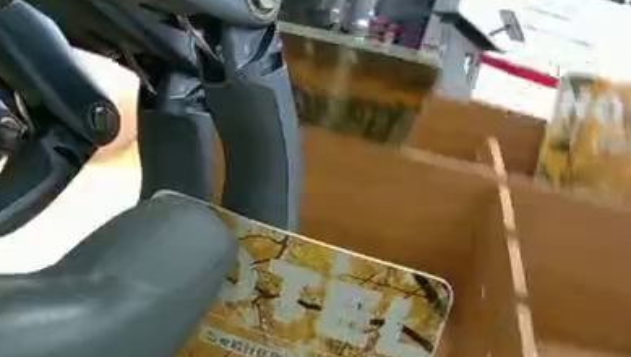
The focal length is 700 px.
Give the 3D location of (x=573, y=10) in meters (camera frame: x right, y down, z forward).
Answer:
(2.030, -1.351, 5.805)

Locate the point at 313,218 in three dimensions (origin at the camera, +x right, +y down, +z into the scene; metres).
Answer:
(-0.001, 0.013, 0.231)

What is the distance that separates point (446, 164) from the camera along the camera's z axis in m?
0.225

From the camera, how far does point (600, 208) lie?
0.230 meters

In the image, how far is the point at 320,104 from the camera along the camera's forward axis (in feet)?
0.707

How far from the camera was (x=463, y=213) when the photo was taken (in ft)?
0.756

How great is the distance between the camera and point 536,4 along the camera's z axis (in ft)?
19.076

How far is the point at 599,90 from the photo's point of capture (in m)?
0.246

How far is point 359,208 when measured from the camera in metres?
0.229

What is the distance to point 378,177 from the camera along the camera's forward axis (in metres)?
0.224

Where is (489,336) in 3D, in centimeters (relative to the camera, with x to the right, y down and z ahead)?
(4.5, 4.2, 19.5)

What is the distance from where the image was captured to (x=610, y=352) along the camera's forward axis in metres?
0.252
